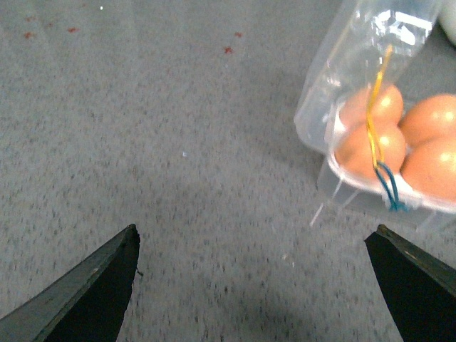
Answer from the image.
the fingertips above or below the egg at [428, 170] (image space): Below.
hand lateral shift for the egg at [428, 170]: Right 5 in.
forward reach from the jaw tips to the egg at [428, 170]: 3 in.
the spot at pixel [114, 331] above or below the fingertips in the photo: Below.
